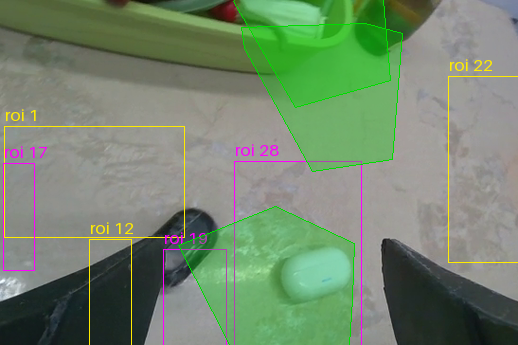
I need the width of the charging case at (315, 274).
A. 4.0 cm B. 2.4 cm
A
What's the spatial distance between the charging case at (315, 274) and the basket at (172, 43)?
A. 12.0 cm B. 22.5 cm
B
